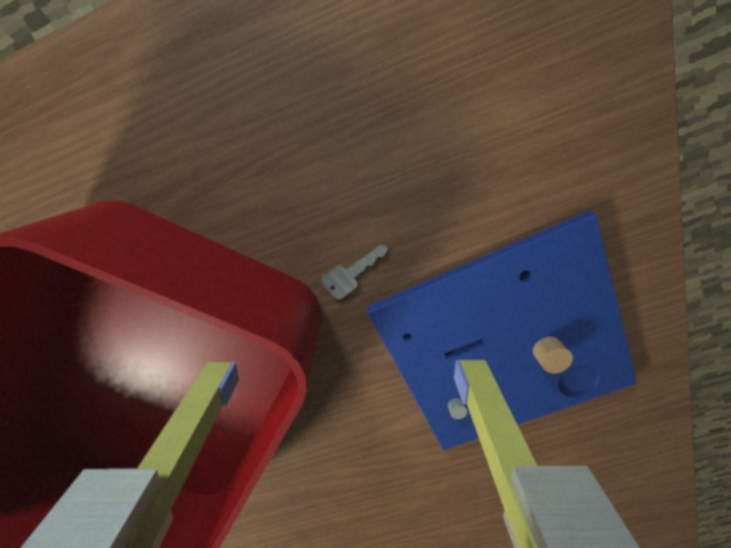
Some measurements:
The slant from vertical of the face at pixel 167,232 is 0°.
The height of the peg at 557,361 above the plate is 1.5 cm.
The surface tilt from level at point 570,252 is 0°.
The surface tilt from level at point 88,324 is 0°.
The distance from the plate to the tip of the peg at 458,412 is 0.9 cm.
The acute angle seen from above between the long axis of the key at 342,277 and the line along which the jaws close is 38°.
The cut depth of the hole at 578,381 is 0.3 cm.
